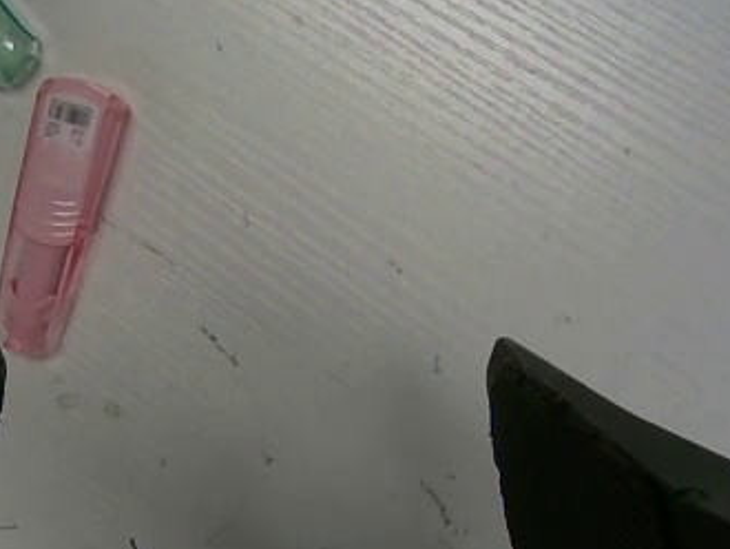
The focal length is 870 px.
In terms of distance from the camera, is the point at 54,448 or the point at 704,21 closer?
the point at 704,21

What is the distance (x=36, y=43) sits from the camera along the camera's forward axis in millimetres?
250

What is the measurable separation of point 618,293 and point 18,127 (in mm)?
185

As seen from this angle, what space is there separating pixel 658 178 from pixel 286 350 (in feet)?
0.383

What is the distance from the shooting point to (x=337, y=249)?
256 mm

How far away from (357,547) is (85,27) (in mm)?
178

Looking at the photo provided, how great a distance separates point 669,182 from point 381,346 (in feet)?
0.305

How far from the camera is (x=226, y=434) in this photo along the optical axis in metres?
0.263

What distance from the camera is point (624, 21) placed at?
0.246m

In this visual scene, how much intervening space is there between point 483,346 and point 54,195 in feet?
0.435

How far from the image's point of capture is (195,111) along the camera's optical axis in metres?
0.254

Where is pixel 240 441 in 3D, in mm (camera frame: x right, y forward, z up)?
(-38, 263, -51)

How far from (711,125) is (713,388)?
0.242 ft

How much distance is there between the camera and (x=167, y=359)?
26.2 centimetres

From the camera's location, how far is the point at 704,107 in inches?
9.74

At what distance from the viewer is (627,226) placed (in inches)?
9.90

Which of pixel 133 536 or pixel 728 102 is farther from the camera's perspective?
pixel 133 536

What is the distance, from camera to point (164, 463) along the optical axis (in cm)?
26.5

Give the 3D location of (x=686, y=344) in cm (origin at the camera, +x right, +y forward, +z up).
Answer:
(9.0, 25.3, -2.0)

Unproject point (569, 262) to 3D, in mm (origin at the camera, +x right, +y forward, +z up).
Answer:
(58, 253, 4)
